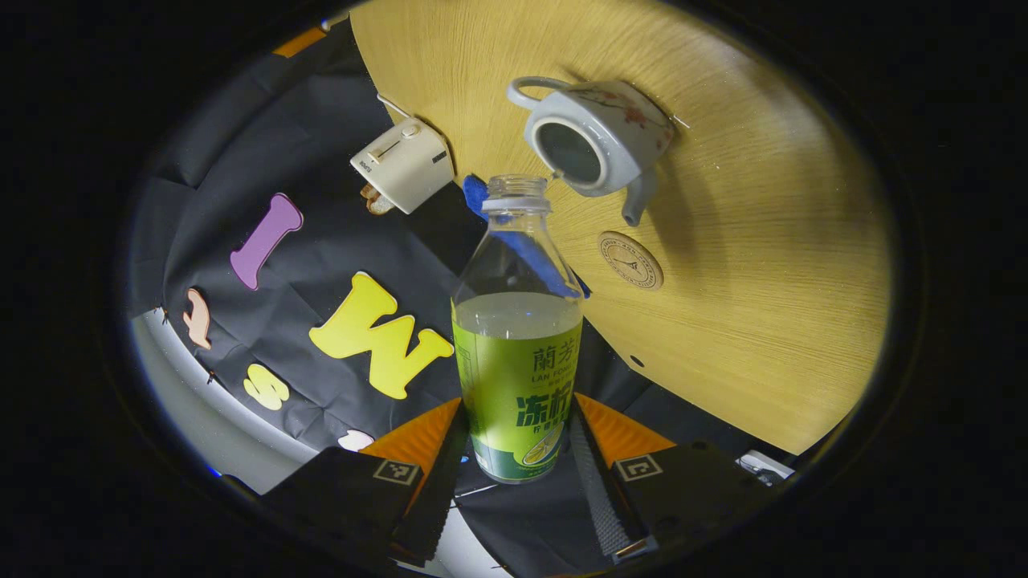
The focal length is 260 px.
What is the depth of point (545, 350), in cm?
9.3
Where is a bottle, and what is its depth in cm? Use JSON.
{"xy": [518, 354], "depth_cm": 9.1}
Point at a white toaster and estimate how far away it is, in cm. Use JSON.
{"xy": [404, 165], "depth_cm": 31.6}
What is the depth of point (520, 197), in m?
0.10
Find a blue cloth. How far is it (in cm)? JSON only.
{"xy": [521, 246], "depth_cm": 9.9}
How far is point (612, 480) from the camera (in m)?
0.06
